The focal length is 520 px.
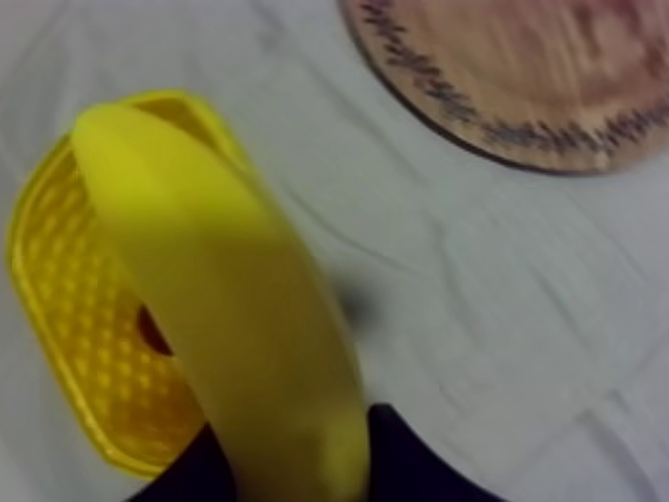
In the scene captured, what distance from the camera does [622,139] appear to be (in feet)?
1.068

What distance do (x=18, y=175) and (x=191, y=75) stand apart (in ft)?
0.720

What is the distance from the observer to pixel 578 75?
331 mm

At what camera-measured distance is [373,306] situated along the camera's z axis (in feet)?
1.259

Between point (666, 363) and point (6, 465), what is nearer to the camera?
point (666, 363)

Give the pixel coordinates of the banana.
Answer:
[227, 307]

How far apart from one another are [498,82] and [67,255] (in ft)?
1.099

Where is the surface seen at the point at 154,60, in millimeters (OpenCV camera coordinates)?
(-152, -164, 403)

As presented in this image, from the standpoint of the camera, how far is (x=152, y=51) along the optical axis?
0.402 m

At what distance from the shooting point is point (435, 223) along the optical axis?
14.49 inches

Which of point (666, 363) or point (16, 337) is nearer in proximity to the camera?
point (666, 363)

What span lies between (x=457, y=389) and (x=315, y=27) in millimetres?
295

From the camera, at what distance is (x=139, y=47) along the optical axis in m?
0.404

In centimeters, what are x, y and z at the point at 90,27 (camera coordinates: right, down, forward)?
(-22.5, -21.3, 41.3)

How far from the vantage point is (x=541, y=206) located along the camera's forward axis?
1.147ft

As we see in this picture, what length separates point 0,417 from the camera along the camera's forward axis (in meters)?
0.464

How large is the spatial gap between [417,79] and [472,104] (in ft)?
0.140
